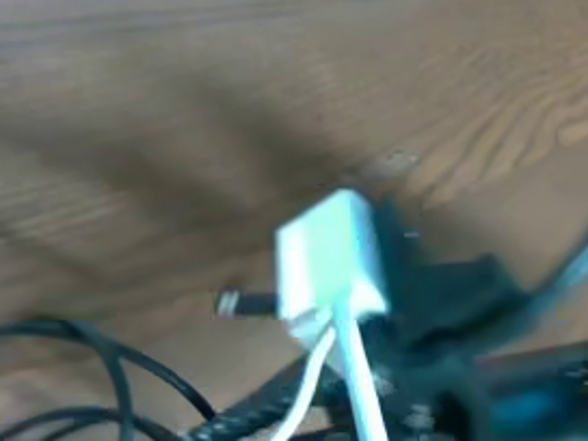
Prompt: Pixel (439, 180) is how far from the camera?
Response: roughly 0.573 m

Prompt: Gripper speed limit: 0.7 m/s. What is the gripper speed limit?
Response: 0.7 m/s

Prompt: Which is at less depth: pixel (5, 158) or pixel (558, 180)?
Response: pixel (5, 158)

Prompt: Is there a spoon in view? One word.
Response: No

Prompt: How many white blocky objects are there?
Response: Just one.

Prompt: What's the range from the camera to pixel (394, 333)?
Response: roughly 0.159 m

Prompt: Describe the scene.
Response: A blurry view shows a wood-grained surface with a pale, boxy item that looks like a plug or adapter, with light cords in front of it. Dark equipment sits behind it on the right, and black cables loop at the lower left.

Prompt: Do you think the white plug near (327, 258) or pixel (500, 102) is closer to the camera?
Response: the white plug near (327, 258)

